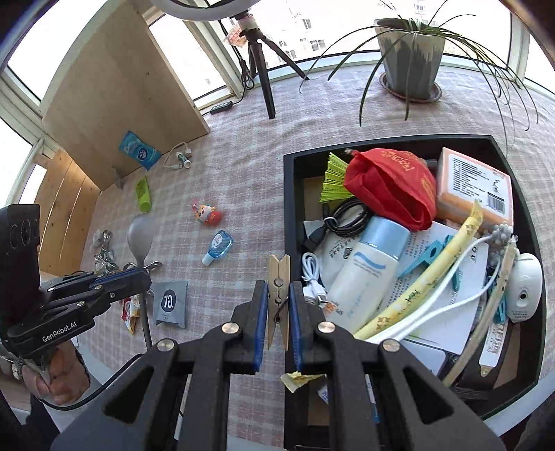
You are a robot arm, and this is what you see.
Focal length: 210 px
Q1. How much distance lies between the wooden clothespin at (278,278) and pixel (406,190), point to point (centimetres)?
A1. 13.7 cm.

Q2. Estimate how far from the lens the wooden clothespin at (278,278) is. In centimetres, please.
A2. 12.0 cm.

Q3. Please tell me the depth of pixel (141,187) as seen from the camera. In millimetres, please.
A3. 445 mm.

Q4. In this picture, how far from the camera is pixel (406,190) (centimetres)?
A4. 16.3 cm.

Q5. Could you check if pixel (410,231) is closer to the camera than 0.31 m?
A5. Yes.

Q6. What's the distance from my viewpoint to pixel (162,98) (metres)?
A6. 0.344 m.

